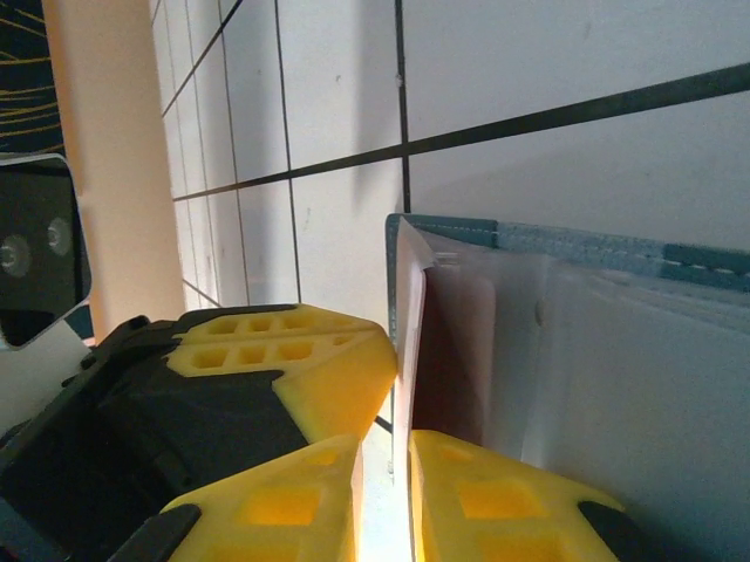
> How far in front of the tool tip does the card holder at (563, 240) sit along the gripper's axis, ignoring sideways offset?
The card holder at (563, 240) is 0.025 m ahead.
> Which way is the card holder at (563, 240) from the fingertips, left or right, and how far?
Looks like 0.038 m right.
> Vertical offset of the card holder at (563, 240) w.r.t. gripper axis, end-effector frame.
That's 0.037 m up, gripper frame.
